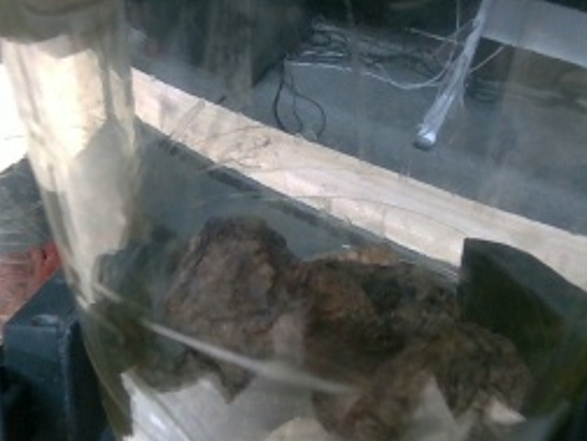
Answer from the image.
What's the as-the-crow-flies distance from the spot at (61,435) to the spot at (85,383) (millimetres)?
approx. 7 mm

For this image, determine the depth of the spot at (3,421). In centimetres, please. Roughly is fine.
approx. 5 cm

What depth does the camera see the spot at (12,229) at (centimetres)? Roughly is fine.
approx. 13 cm

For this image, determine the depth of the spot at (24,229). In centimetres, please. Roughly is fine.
approx. 13 cm

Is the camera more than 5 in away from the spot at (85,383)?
no

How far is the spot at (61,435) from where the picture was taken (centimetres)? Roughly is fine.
approx. 7 cm

